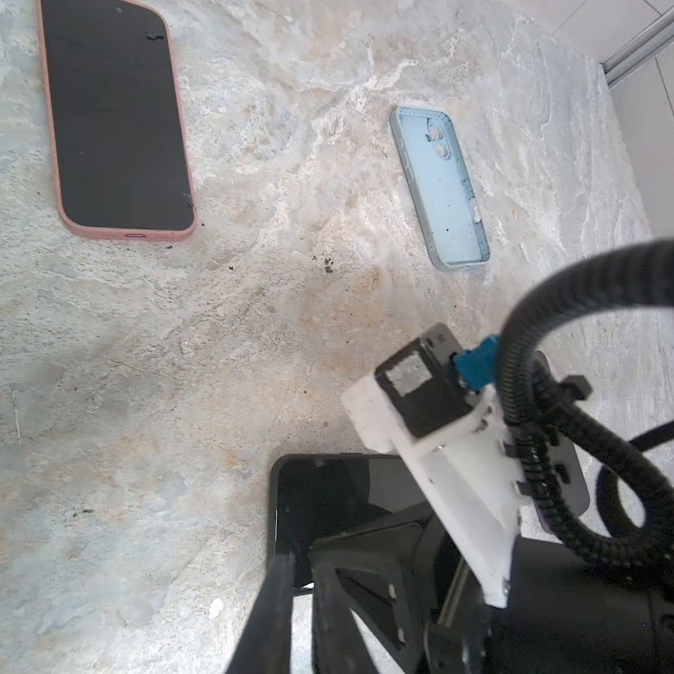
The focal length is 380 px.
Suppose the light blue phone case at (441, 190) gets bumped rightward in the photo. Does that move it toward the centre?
no
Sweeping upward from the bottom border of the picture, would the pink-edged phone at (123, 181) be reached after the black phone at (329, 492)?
yes
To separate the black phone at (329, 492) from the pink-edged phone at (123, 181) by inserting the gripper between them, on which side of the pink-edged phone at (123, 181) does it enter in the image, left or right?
right
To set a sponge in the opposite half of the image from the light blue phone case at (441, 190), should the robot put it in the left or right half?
left
